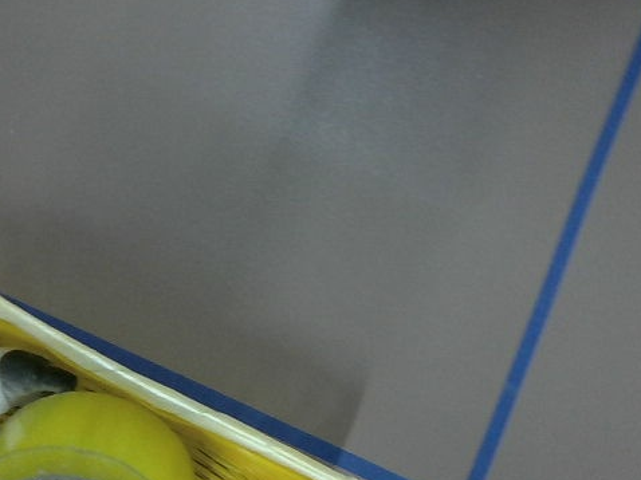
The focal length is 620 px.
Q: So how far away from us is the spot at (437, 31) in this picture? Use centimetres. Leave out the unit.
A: 39.6
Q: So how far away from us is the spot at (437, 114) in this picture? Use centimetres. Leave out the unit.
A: 39.0
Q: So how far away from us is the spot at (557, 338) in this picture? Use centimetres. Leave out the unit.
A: 38.7
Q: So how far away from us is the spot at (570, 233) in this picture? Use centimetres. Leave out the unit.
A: 39.5
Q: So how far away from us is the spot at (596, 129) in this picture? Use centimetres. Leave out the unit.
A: 40.4
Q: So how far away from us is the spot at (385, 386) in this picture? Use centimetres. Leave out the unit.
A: 36.9
